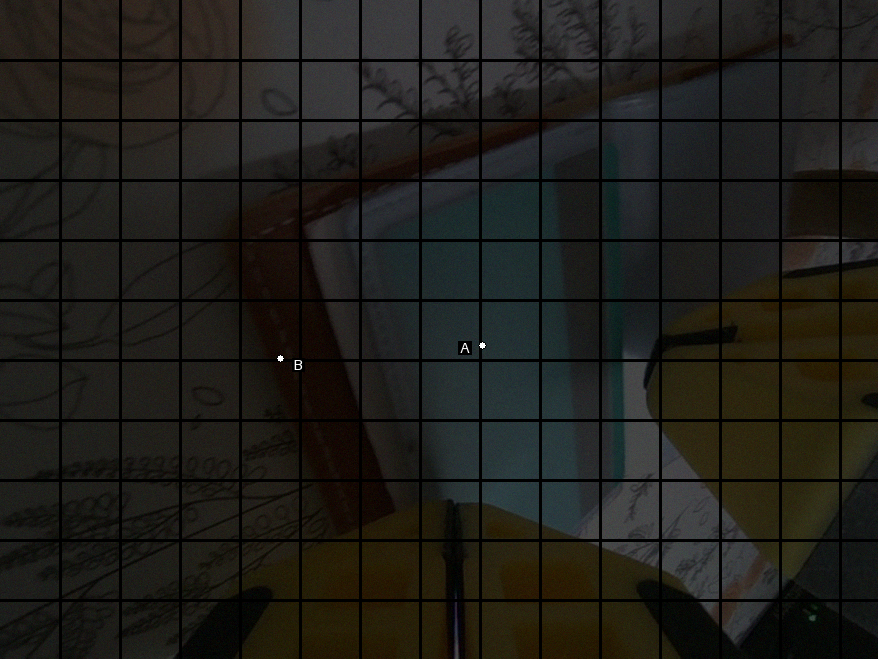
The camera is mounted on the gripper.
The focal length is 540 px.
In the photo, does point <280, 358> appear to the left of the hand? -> Yes.
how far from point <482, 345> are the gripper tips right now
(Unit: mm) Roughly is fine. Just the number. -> 32
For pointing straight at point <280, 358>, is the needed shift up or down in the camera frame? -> up
